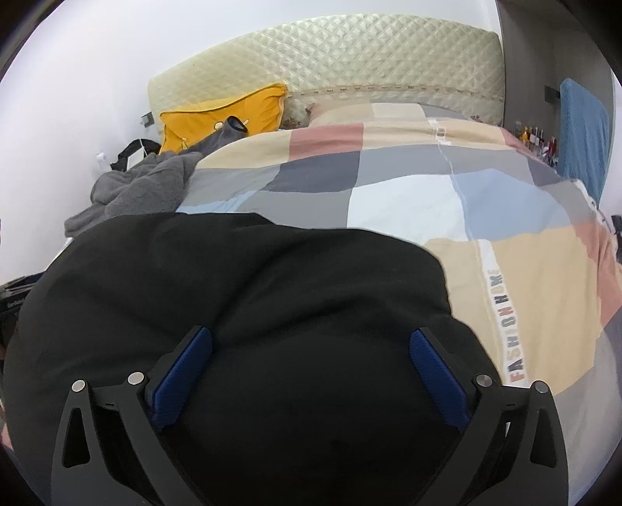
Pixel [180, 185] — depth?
Approximately 19.5 inches.

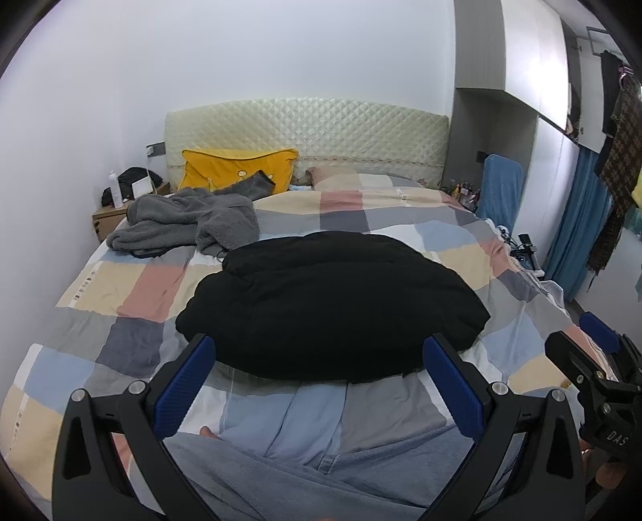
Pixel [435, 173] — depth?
Approximately 54.8 inches.

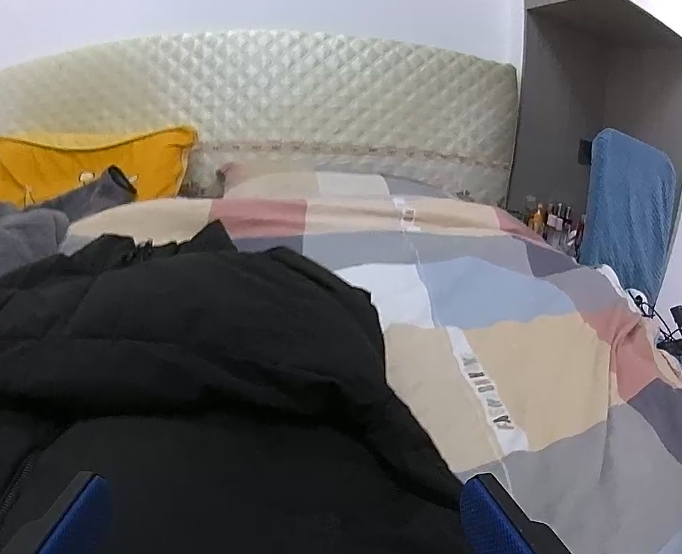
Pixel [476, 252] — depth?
Approximately 29.0 inches.

